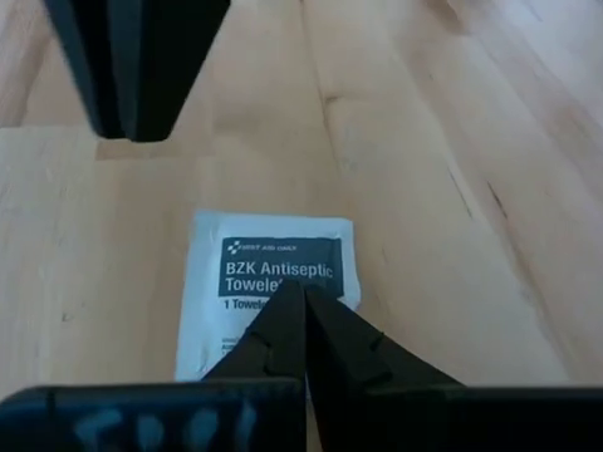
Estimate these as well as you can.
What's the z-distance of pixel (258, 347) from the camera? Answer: 69 millimeters.
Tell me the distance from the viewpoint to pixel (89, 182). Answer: 133 millimeters.
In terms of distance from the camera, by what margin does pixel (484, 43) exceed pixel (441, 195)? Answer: 66 millimeters.
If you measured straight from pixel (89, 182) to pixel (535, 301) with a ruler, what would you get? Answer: 146 millimeters.
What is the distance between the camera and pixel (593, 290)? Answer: 129 millimeters.
